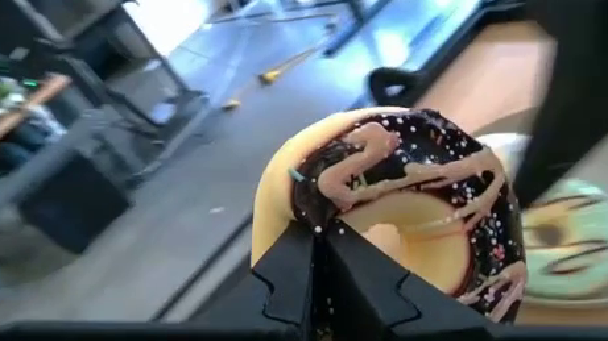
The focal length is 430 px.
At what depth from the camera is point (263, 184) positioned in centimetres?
11.2

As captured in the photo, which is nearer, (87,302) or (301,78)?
(87,302)

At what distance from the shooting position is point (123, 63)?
4.061m

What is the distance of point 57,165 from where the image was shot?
2.345 meters

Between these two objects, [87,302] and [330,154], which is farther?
[87,302]

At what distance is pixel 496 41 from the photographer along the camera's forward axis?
538mm

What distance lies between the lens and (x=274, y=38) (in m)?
3.928

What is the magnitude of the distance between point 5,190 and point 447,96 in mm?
2530

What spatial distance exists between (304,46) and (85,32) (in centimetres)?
160.4

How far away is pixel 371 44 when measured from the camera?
9.450ft

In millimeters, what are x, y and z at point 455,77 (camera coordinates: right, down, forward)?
(182, -113, 526)

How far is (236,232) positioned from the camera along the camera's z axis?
78.33 inches

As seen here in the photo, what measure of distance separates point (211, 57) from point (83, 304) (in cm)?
296.9

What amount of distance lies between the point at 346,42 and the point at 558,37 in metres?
3.066

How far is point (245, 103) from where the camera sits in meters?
3.118

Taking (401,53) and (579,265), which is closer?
(579,265)

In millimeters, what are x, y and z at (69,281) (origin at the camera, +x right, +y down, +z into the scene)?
(-1347, 635, 2353)

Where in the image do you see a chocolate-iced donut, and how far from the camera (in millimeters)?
(405, 213), 117 millimeters
